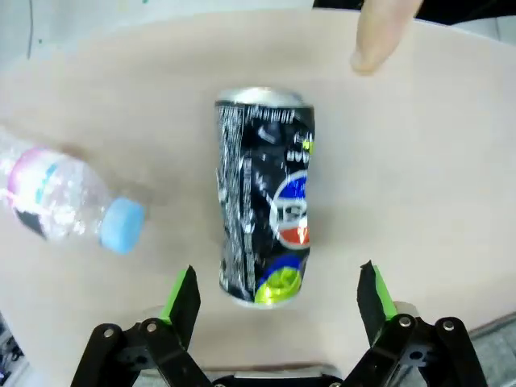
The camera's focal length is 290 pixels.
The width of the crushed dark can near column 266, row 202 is 4.6 centimetres.
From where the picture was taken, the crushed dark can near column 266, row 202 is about 14.2 centimetres away.
